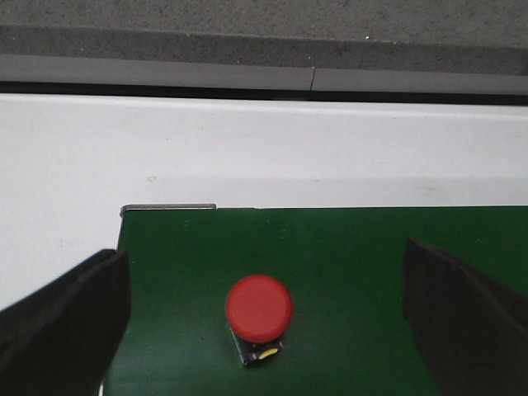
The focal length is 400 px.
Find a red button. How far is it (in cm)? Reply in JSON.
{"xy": [259, 307], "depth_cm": 24.4}
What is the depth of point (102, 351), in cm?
8.9
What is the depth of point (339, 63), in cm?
45.6
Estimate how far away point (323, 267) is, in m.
0.322
